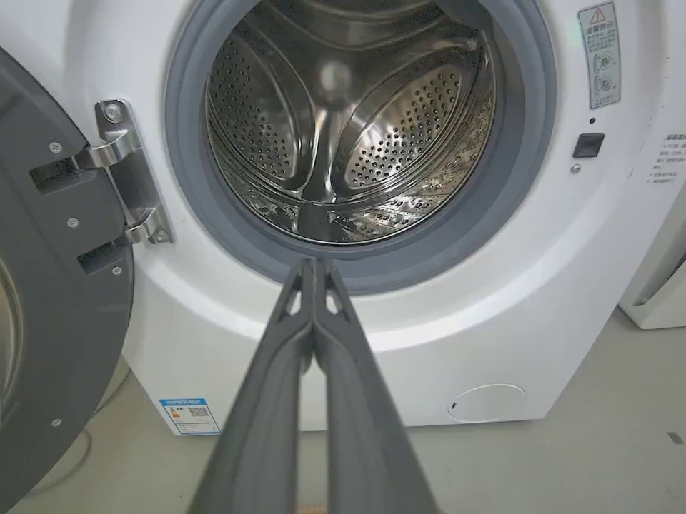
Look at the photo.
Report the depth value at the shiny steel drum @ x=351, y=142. About 27.5 inches.
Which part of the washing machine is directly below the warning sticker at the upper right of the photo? The dark square door-latch slot
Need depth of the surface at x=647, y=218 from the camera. About 13.9 inches.
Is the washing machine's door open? Yes, the washing machine's door is open.
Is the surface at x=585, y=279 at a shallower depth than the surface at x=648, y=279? Yep.
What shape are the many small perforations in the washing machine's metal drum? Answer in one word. Round
